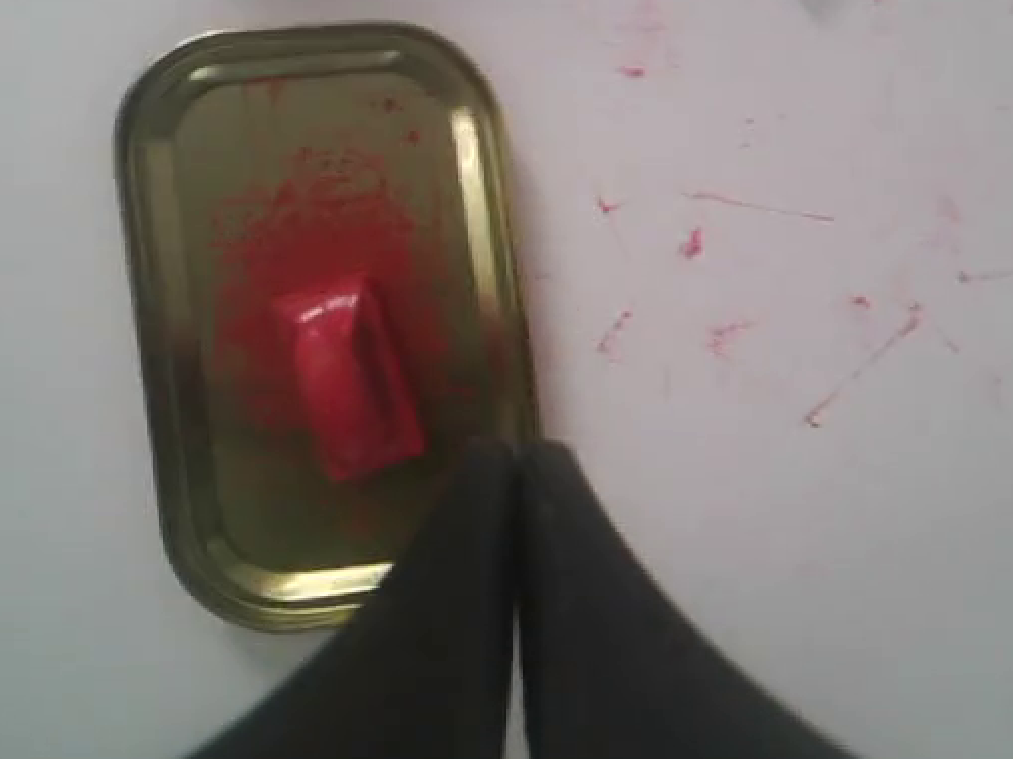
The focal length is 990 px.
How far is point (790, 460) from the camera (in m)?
0.251
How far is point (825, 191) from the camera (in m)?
0.255
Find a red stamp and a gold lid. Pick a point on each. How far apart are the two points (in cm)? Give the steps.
Red stamp: at (346, 374), depth ≈ 20.5 cm
Gold lid: at (201, 121), depth ≈ 22.6 cm
Offset in the image plane ≈ 6.7 cm
Depth offset = 22.6 − 20.5 = 2.1 cm
Total distance = √(offset in the image plane² + depth offset²) = √(6.7² + 2.1²) = 7.0 cm
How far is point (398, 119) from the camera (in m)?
0.232
